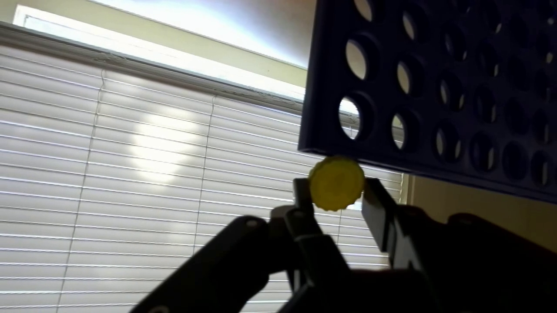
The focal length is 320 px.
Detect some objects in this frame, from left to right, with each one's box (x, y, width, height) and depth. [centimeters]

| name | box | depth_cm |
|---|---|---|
| white window blind | [0, 47, 388, 266] | 54.2 |
| dark blue perforated rack | [299, 0, 258, 203] | 19.9 |

